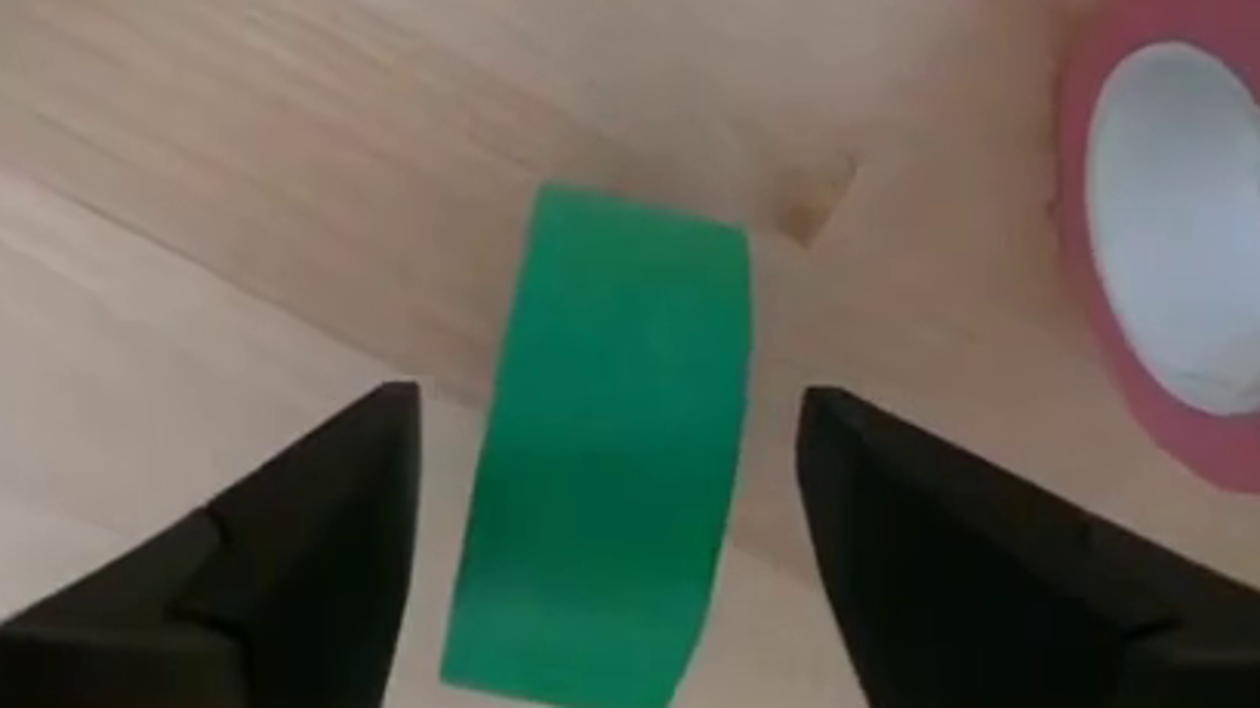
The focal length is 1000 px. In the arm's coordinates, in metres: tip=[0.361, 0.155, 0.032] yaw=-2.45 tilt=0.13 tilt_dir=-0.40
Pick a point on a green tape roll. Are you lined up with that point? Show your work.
Green tape roll: pixel (605, 450)
Where the gripper would land: (624, 434)
Error right in the picture: about -0.002 m
Error up in the picture: about 0.005 m
Picture right, in the arm's axes = (cos(yaw), sin(yaw)) = (cos(-2.45), sin(-2.45)) = (-0.770, -0.638)
Picture up, in the arm's axes = (-sin(yaw), cos(yaw)) = (0.638, -0.770)
Move = error right * picture right + error up * picture up = -0.002 * (-0.770, -0.638) + 0.005 * (0.638, -0.770) = (0.005, -0.003) m
New position = tip + move = (0.361, 0.155) + (0.005, -0.003) = (0.366, 0.152) m
Distance to move = sqrt(0.005^2 + (-0.003)^2) = 0.006 m
Lined up (within 0.02 m)? 0.006 < 0.02, so yes
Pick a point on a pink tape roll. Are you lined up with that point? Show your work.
Pink tape roll: pixel (1243, 217)
Where the gripper would land: (624, 434)
Error right in the picture: about 0.063 m
Error up in the picture: about 0.024 m
Picture right, in the arm's axes = (cos(yaw), sin(yaw)) = (cos(-2.45), sin(-2.45)) = (-0.770, -0.638)
Picture up, in the arm's axes = (-sin(yaw), cos(yaw)) = (0.638, -0.770)
Move = error right * picture right + error up * picture up = 0.063 * (-0.770, -0.638) + 0.024 * (0.638, -0.770) = (-0.033, -0.059) m
New position = tip + move = (0.361, 0.155) + (-0.033, -0.059) = (0.328, 0.096) m
Distance to move = sqrt((-0.033)^2 + (-0.059)^2) = 0.068 m
Lined up (within 0.02 m)? 0.068 >= 0.02, so no
